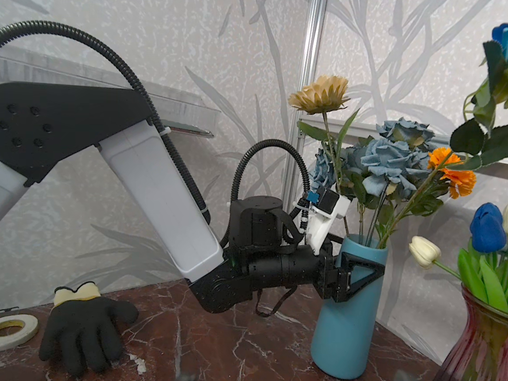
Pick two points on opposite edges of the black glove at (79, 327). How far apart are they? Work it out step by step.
True size ≈ 12.8 cm
Edge pixels: (49, 316), (123, 345)
Size in pixels = √((123 − 49)² + (345 − 316)²) = 79 px
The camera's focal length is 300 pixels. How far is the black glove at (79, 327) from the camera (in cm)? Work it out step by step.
Depth = focal length × true size ÷ size in pixels = 300 × 12.8 ÷ 79 = 48.6 cm
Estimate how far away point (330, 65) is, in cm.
80.2
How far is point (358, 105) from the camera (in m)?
0.747
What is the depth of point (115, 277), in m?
0.698
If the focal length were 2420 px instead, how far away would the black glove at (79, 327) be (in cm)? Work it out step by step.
Depth = focal length × true size ÷ size in pixels = 2420 × 12.8 ÷ 79 = 392.1 cm
